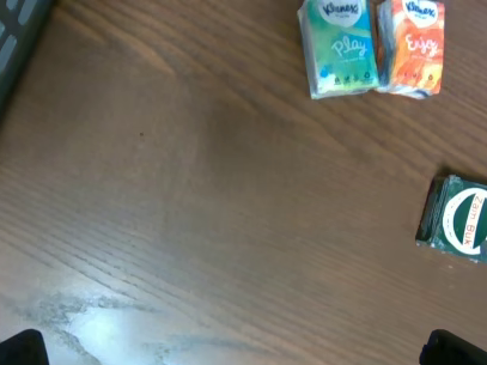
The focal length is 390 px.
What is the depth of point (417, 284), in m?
0.346
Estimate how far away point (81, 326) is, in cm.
31.5
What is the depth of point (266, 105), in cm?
32.6
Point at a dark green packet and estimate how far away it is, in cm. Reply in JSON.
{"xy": [461, 229], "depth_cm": 32.4}
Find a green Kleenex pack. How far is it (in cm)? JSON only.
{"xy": [336, 23], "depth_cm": 29.9}
